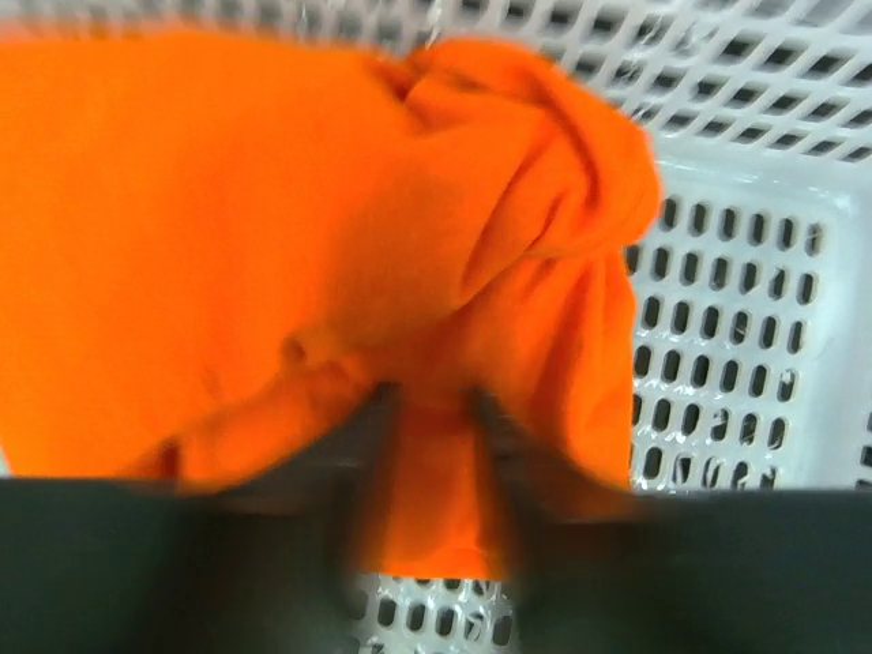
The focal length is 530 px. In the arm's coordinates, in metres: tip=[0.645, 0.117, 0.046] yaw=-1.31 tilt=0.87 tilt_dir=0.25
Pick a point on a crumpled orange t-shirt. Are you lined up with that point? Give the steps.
Crumpled orange t-shirt: pixel (206, 230)
Spot straight below the gripper: (431, 400)
Error right in the picture: about -0.050 m
Error up in the picture: about 0.041 m
Picture right, in the arm's axes = (cos(yaw), sin(yaw)) = (cos(-1.31), sin(-1.31)) = (0.258, -0.966)
Picture up, in the arm's axes = (-sin(yaw), cos(yaw)) = (0.966, 0.258)
Move = error right * picture right + error up * picture up = -0.050 * (0.258, -0.966) + 0.041 * (0.966, 0.258) = (0.027, 0.059) m
Goal = tip + move = (0.645, 0.117) + (0.027, 0.059) = (0.672, 0.176) m
Distance to move = sqrt(0.027^2 + 0.059^2) = 0.065 m
Lined up (within 0.02 m)? 0.065 >= 0.02, so no
